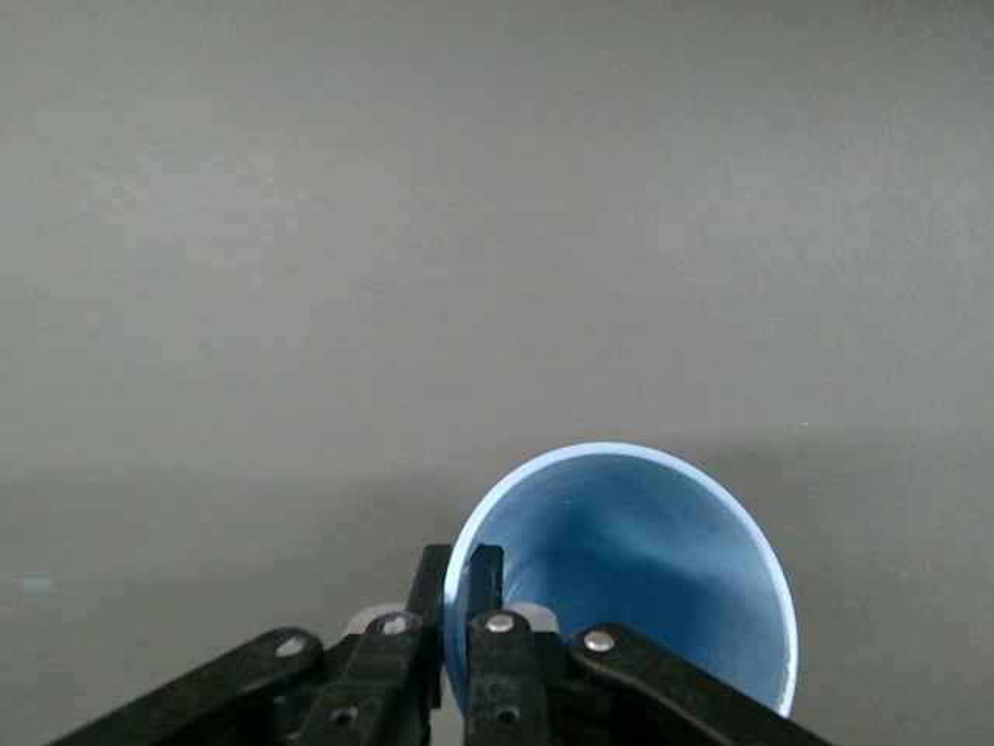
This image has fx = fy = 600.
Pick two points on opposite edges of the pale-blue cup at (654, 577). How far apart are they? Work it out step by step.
Real size ≈ 8.2 cm
Endpoints: (448, 571), (785, 582)
Apparent size = sqrt((785 - 448)^2 + (582 - 571)^2) = 337 px
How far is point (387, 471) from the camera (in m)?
0.262
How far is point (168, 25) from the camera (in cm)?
24.8
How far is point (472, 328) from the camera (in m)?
0.260
